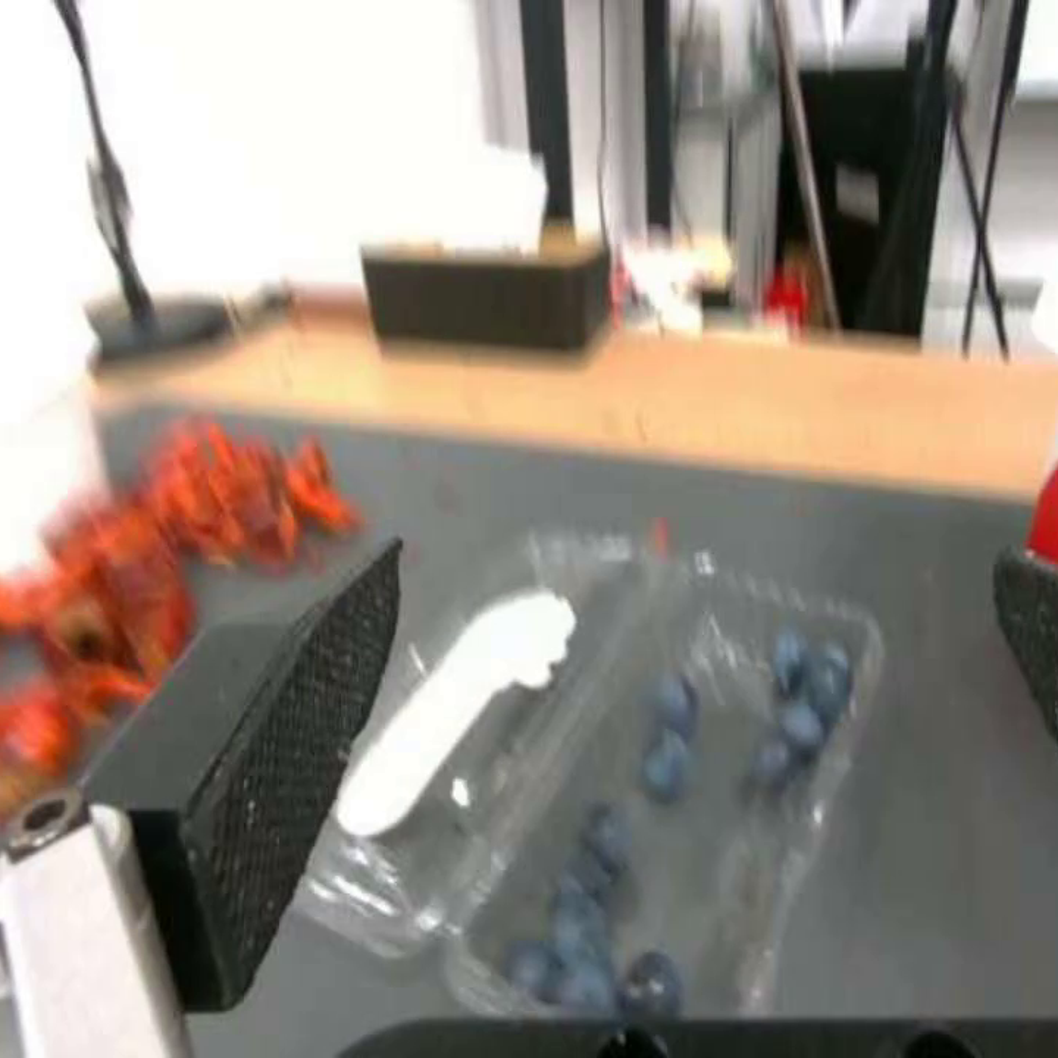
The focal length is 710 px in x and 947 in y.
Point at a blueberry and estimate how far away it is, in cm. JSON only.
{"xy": [648, 994], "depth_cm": 23.7}
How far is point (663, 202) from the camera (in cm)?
135.4
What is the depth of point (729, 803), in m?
0.29
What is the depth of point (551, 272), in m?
0.65
